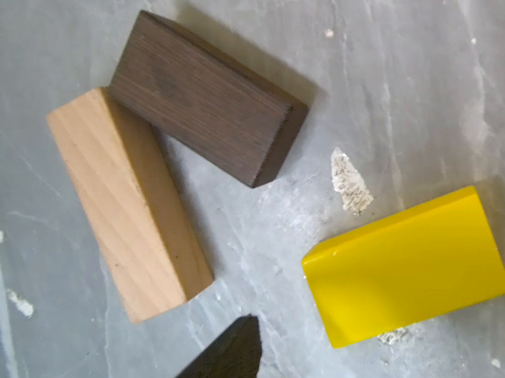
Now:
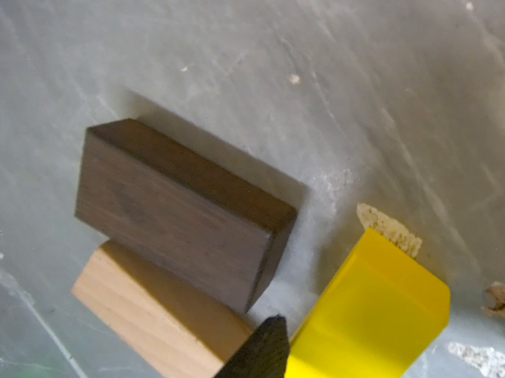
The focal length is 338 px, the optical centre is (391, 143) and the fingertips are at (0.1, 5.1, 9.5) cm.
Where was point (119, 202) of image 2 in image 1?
[155, 77]
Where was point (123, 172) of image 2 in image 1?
[166, 49]
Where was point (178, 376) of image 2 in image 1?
[107, 233]
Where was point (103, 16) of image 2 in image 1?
out of view
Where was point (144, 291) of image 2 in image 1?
[120, 143]
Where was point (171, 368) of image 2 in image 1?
[105, 223]
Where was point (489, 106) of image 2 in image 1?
[461, 115]
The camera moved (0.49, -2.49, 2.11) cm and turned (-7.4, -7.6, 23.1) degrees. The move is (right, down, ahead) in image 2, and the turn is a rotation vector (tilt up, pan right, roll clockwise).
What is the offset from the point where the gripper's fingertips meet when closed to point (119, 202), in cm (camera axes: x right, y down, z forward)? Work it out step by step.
In image 1: (155, 77)
Lens distortion: small, but non-square pixels can throw off triangulation
Depth by eye ≈ 9.4 cm
Right of the camera = (x − centre x) × depth ÷ focal length = (119 − 391) × 9.4 ÷ 338 = -7.6 cm
Down from the camera = (y − centre y) × depth ÷ focal length = (202 − 143) × 9.4 ÷ 338 = 1.6 cm
Offset = (right, down, depth) − fingertips = (-7.6, 1.6, 9.4) − (0.1, 5.1, 9.5) = (-7.7, -3.5, -0.1) cm
Between the fingers? no
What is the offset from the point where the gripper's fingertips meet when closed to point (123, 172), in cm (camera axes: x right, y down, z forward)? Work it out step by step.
In image 1: (166, 49)
Lens distortion: small, but non-square pixels can throw off triangulation
Depth by eye ≈ 9.2 cm
Right of the camera = (x − centre x) × depth ÷ focal length = (123 − 391) × 9.2 ÷ 338 = -7.3 cm
Down from the camera = (y − centre y) × depth ÷ focal length = (172 − 143) × 9.2 ÷ 338 = 0.8 cm
Offset = (right, down, depth) − fingertips = (-7.3, 0.8, 9.2) − (0.1, 5.1, 9.5) = (-7.4, -4.3, -0.3) cm
Between the fingers? no
